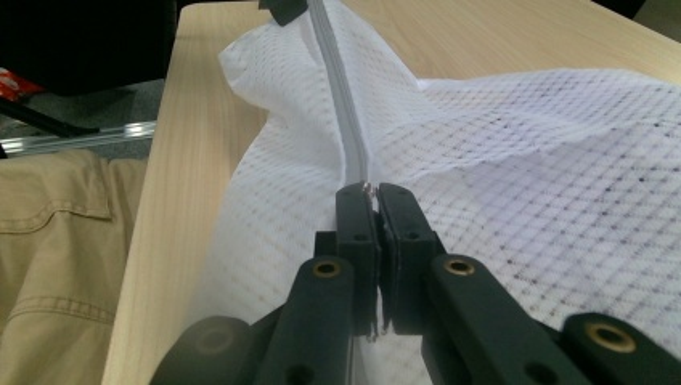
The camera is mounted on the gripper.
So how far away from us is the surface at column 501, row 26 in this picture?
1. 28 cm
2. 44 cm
2.
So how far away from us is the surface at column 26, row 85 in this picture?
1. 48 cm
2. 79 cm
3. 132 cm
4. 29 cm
3.
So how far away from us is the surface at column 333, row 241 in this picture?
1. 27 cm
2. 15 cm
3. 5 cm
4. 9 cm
4.
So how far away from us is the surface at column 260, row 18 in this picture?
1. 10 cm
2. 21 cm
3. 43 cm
3.
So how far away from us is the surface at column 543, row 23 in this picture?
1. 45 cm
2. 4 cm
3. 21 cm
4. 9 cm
1.
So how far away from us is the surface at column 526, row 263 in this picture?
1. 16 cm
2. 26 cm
1.
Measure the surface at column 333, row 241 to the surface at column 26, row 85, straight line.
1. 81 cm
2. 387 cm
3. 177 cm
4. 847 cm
3.
